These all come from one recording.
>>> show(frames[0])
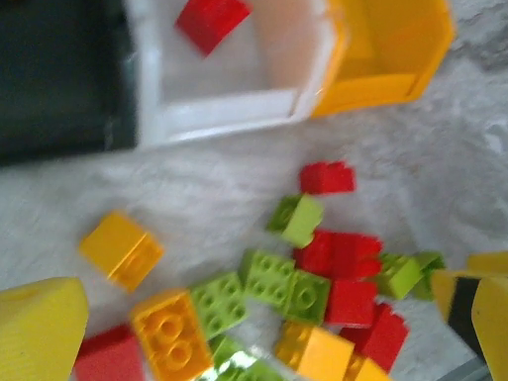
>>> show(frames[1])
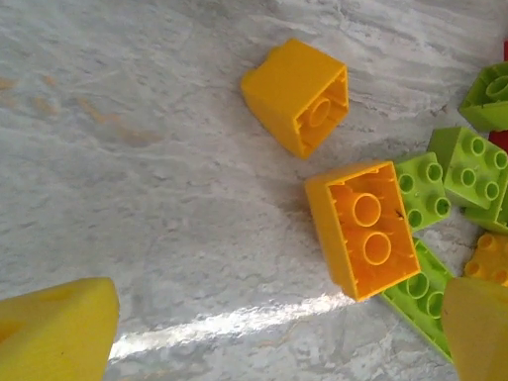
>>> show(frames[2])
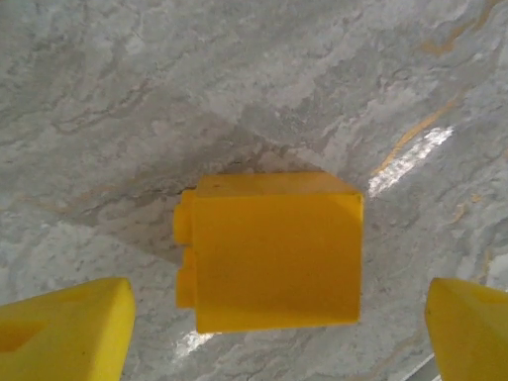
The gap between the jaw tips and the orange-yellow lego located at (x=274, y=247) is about 0.5 inches.
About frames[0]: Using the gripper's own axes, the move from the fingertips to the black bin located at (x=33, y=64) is 5.8 inches to the left, 0.8 inches up and 6.3 inches forward.
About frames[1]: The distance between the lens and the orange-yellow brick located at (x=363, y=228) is 6.2 inches.
